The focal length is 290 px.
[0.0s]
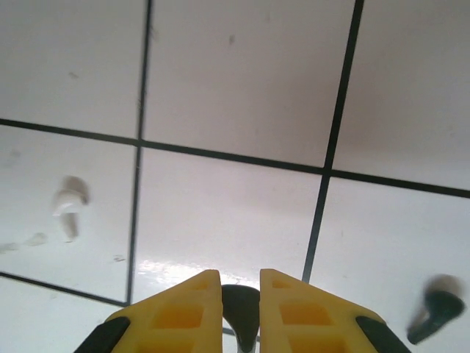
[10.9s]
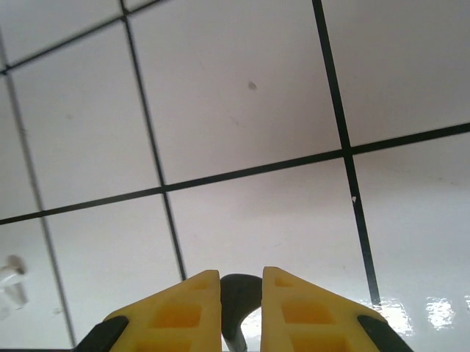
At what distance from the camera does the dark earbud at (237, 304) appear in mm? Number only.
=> 92
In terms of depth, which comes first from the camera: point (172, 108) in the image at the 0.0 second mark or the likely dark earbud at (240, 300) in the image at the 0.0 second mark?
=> likely dark earbud at (240, 300) in the image at the 0.0 second mark
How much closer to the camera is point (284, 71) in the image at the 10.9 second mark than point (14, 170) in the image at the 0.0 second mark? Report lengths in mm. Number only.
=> 37
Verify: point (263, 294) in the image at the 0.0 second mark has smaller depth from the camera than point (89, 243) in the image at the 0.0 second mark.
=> yes
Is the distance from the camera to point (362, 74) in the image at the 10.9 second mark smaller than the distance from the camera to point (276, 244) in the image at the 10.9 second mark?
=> yes
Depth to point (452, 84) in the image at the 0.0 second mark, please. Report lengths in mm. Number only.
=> 126
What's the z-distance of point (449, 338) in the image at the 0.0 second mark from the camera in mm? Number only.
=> 145
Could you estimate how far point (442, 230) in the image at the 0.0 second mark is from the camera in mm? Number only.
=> 137
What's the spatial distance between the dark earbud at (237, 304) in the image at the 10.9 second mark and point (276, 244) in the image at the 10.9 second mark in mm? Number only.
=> 60
